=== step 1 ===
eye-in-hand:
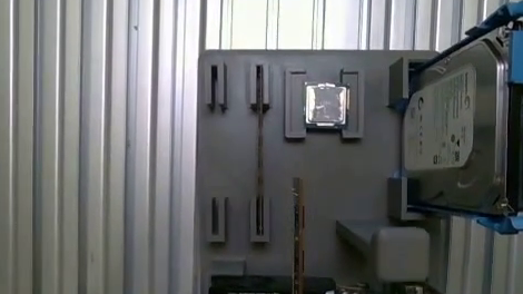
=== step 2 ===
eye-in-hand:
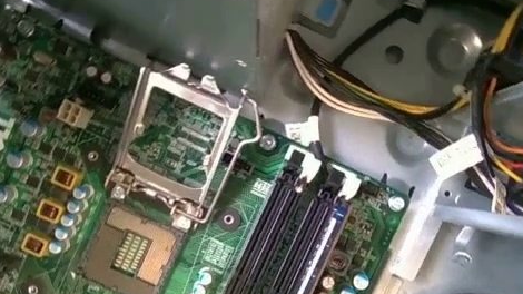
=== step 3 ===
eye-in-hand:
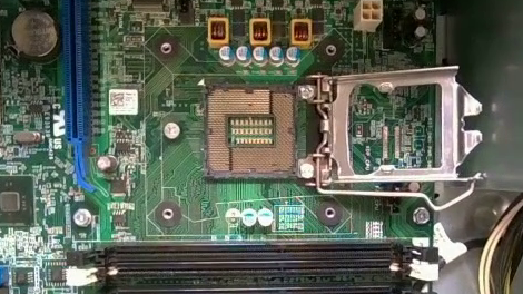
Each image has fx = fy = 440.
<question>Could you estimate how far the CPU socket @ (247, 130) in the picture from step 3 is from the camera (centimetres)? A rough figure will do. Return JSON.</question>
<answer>{"estimate_cm": 20}</answer>
